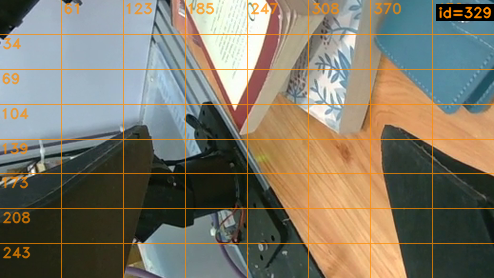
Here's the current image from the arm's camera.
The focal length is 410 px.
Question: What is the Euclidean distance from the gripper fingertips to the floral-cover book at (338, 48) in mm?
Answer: 146 mm.

